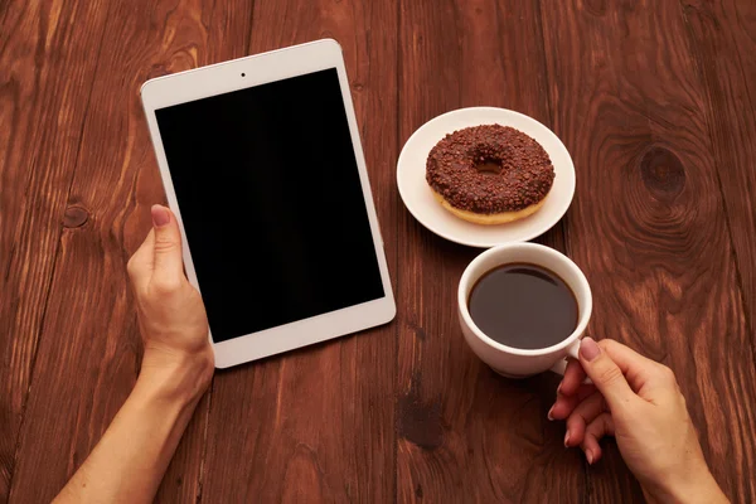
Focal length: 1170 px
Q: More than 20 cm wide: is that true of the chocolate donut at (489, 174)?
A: No.
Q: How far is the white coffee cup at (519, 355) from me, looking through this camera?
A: 75.9 cm from the camera.
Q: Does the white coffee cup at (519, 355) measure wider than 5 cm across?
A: Yes.
